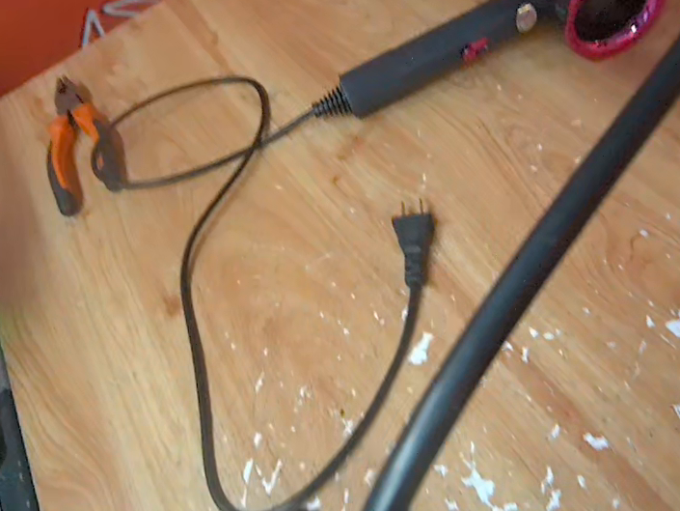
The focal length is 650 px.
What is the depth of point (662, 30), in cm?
48.7
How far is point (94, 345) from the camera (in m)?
0.443
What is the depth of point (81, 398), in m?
0.419
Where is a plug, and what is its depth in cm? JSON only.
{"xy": [416, 220], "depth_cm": 41.8}
